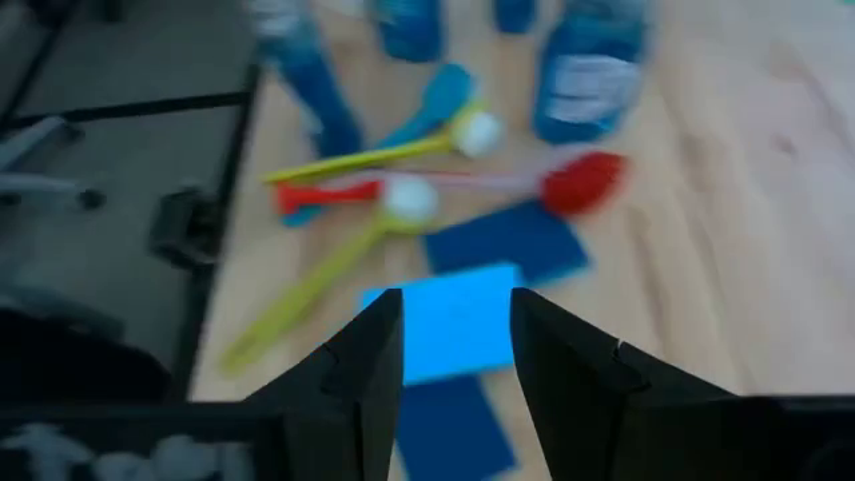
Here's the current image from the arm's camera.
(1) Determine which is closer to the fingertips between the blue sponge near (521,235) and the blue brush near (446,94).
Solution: blue sponge
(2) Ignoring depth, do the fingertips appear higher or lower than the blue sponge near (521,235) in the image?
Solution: lower
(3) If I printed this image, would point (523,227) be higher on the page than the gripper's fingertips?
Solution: yes
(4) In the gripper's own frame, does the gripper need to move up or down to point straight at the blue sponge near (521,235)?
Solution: down
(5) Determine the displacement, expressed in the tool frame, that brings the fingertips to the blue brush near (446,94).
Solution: right by 6 mm, up by 43 mm, forward by 283 mm
